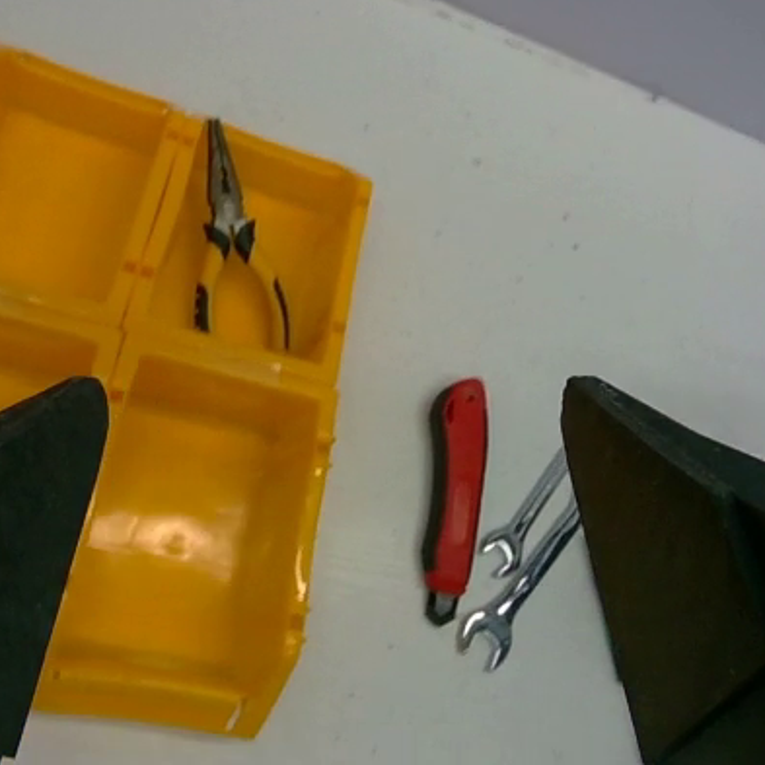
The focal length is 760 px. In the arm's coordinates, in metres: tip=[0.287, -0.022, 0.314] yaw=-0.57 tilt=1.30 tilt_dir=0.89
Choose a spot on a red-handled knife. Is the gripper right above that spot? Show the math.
Red-handled knife: pixel (458, 413)
Going straight down, the gripper lands at: (142, 542)
Gap right in the image ≈ 0.193 m
Gap up in the image ≈ 0.087 m
Image right, in the arm's axes = (cos(yaw), sin(yaw)) = (cos(-0.57), sin(-0.57)) = (0.842, -0.540)
Image up, in the arm's axes = (-sin(yaw), cos(yaw)) = (0.540, 0.842)
Move = gap right * image right + gap up * image up = 0.193 * (0.842, -0.540) + 0.087 * (0.540, 0.842) = (0.209, -0.031) m
Goal = tip + move = (0.287, -0.022) + (0.209, -0.031) = (0.496, -0.053) m
Length of the move = sqrt(0.209^2 + (-0.031)^2) = 0.211 m
Lined up (within 0.02 m)? 0.211 >= 0.02, so no
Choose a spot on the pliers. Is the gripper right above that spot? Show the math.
Pliers: pixel (228, 228)
Going straight down, the gripper lands at: (142, 542)
Gap right in the image ≈ 0.030 m
Gap up in the image ≈ 0.184 m
Image right, in the arm's axes = (cos(yaw), sin(yaw)) = (cos(-0.57), sin(-0.57)) = (0.842, -0.540)
Image up, in the arm's axes = (-sin(yaw), cos(yaw)) = (0.540, 0.842)
Move = gap right * image right + gap up * image up = 0.030 * (0.842, -0.540) + 0.184 * (0.540, 0.842) = (0.125, 0.139) m
Goal = tip + move = (0.287, -0.022) + (0.125, 0.139) = (0.412, 0.117) m
Length of the move = sqrt(0.125^2 + 0.139^2) = 0.187 m
Lined up (within 0.02 m)? 0.187 >= 0.02, so no
